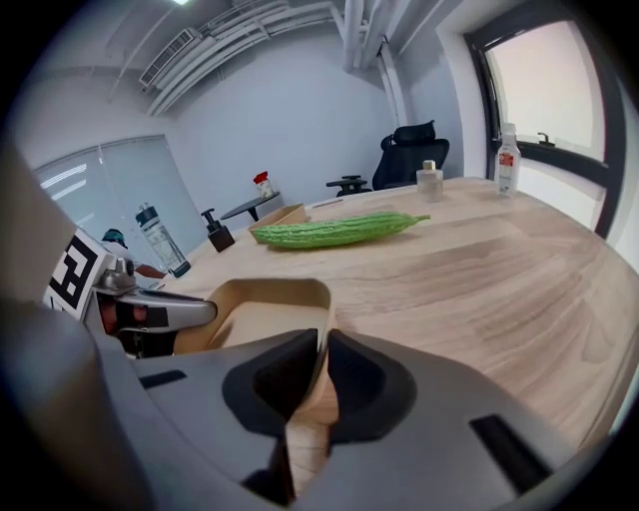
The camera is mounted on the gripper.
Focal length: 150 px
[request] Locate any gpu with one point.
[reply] Not in view.
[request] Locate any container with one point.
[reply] (x=263, y=307)
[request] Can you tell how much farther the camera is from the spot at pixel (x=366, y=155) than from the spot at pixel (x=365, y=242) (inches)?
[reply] 53.6 inches.
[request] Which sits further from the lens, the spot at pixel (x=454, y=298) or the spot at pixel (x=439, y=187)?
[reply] The spot at pixel (x=439, y=187).
